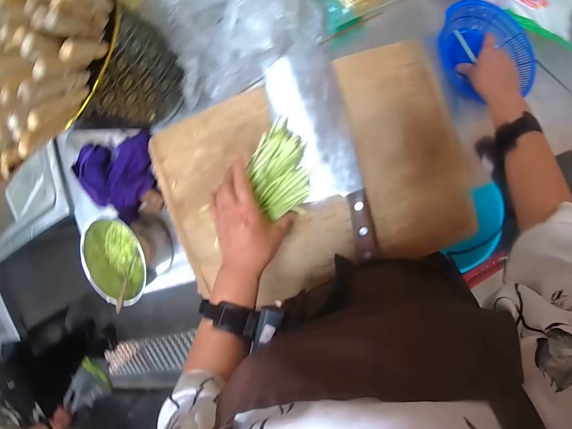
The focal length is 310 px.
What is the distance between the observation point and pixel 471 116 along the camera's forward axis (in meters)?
0.425

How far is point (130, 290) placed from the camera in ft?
1.740

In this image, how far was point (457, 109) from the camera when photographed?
43.3 cm

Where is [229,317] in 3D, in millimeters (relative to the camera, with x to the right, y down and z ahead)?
(-70, 127, 363)

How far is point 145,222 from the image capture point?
56.7 centimetres

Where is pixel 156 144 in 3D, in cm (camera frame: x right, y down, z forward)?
(-22.6, -11.7, 49.4)

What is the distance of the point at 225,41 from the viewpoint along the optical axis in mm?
404

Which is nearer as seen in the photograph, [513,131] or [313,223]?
[513,131]

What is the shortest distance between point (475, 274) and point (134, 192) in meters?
1.005

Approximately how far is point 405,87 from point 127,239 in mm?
540

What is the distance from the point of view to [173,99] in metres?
0.459

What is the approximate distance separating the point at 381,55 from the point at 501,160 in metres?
0.242

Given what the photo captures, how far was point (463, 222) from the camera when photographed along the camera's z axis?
450 millimetres

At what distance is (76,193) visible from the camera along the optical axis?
56.4cm

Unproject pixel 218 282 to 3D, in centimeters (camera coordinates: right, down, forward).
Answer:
(-8.7, 8.7, 38.6)

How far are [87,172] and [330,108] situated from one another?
18.85 inches

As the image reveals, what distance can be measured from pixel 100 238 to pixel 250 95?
0.391 meters

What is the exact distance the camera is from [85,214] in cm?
57.2

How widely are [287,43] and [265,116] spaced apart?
0.121m
